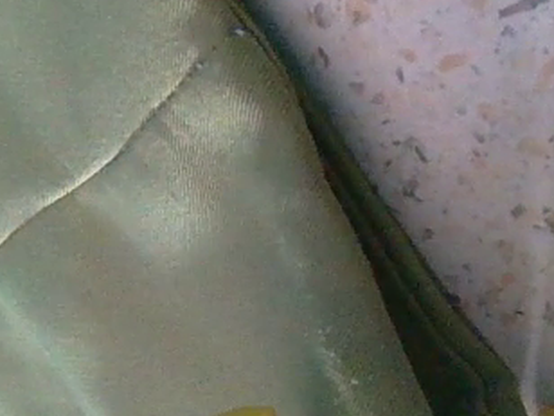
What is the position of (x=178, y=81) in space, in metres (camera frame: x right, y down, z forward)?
(-0.013, -0.018, 0.101)

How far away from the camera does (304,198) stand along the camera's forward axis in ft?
0.31

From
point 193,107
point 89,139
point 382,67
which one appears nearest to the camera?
point 382,67

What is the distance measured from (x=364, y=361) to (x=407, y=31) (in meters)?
0.04

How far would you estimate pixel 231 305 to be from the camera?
0.12m

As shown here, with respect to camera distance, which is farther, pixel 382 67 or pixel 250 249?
pixel 250 249

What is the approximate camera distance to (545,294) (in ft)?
0.26

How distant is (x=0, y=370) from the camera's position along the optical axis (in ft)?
0.79

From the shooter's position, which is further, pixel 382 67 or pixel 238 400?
pixel 238 400

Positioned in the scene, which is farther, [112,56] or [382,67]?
[112,56]

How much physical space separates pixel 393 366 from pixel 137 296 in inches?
2.52

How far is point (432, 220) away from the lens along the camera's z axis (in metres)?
0.09

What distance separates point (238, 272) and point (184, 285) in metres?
0.02

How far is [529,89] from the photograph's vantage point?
6.8 centimetres

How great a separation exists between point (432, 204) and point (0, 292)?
0.14m

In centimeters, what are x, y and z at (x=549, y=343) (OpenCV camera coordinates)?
(3.3, 1.6, 8.1)

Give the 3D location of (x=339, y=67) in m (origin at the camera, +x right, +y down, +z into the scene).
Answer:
(0.008, -0.017, 0.085)

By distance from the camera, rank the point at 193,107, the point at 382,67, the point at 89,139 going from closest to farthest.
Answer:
1. the point at 382,67
2. the point at 193,107
3. the point at 89,139

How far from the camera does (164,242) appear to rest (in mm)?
125

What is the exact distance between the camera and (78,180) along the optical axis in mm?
136

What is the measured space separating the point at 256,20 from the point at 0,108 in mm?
75

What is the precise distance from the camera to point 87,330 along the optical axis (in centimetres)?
16.4
